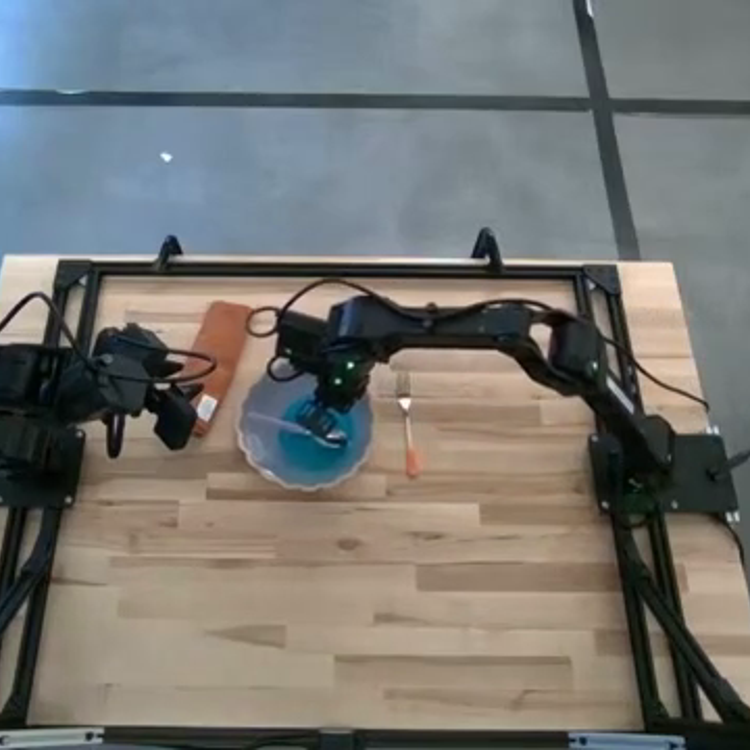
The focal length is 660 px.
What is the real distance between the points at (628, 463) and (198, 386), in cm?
59.7
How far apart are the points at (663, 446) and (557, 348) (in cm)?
27.8
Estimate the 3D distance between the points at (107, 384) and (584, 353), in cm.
52.2
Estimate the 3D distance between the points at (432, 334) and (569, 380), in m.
0.16
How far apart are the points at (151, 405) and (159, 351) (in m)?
0.08
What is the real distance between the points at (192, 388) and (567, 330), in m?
0.47
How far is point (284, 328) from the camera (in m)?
0.87
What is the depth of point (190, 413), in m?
0.80
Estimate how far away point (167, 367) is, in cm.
89.8
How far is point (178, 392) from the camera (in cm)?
83.2
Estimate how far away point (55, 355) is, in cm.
73.3
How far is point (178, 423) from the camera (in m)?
0.79
